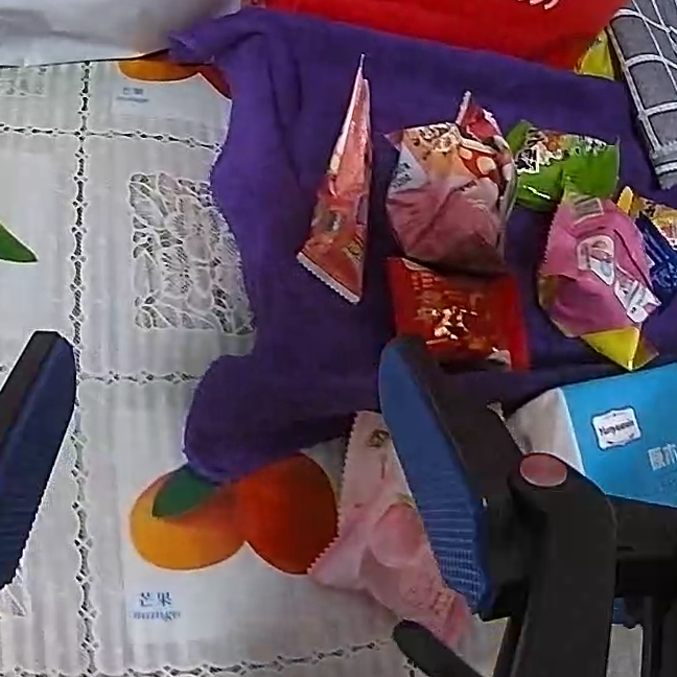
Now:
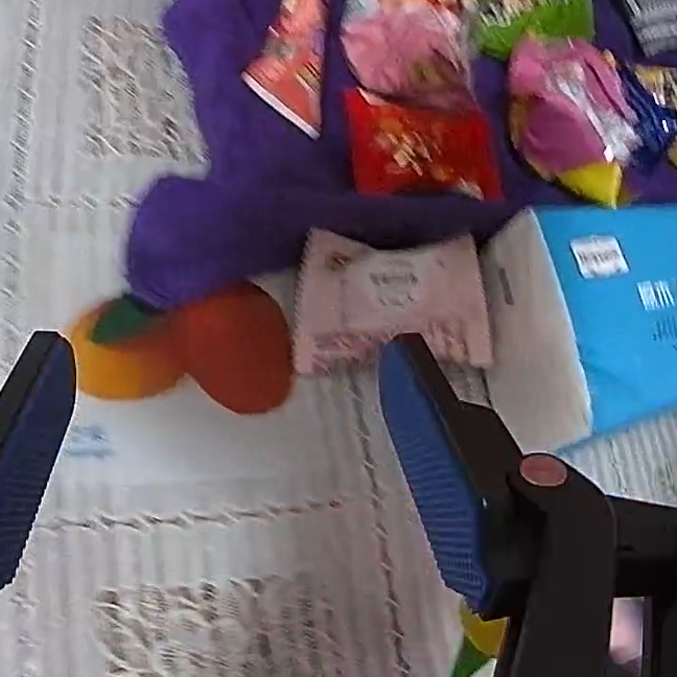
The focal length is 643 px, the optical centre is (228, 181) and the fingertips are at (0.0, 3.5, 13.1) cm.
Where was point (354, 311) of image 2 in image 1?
[394, 486]
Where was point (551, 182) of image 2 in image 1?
[574, 339]
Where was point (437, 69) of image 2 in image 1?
[477, 244]
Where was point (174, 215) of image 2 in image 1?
[230, 394]
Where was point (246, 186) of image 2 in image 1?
[296, 362]
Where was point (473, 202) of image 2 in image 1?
[504, 370]
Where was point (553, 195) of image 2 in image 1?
[575, 351]
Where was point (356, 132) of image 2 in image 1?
[399, 304]
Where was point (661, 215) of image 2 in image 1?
[673, 374]
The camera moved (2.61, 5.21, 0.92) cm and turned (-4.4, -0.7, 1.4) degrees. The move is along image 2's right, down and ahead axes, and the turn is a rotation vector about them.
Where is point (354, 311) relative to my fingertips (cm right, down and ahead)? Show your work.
In image 1: (394, 486)
Lens distortion: too large to triangulate
Estimated depth ≈ 22.5 cm
Right of the camera ≈ 4.5 cm
Down from the camera ≈ 4.7 cm
Offset = (right, down, depth) - fingertips = (4.5, 4.7, 22.5) - (0.0, 3.5, 13.1) = (4.5, 1.2, 9.4) cm
Is that point where the fingertips would close? no
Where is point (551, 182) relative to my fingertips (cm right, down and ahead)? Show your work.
In image 1: (574, 339)
Lens distortion: too large to triangulate
Estimated depth ≈ 27.9 cm
Right of the camera ≈ 15.4 cm
Down from the camera ≈ 0.0 cm
Offset = (right, down, depth) - fingertips = (15.4, 0.0, 27.9) - (0.0, 3.5, 13.1) = (15.4, -3.5, 14.8) cm
Is that point where the fingertips would close? no
